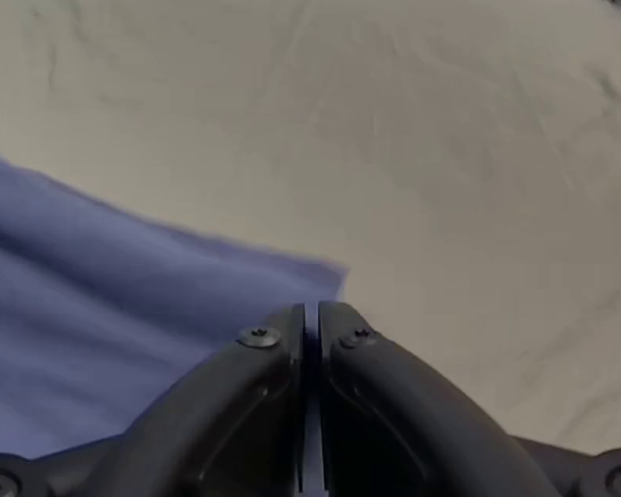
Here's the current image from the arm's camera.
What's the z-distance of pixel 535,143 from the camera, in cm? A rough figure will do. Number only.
27
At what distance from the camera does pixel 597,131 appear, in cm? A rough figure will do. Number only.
28
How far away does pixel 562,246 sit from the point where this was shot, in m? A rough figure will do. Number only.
0.22
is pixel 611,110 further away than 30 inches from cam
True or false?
false
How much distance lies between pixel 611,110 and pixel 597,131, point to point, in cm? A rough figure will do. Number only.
4
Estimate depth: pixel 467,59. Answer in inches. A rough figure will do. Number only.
14
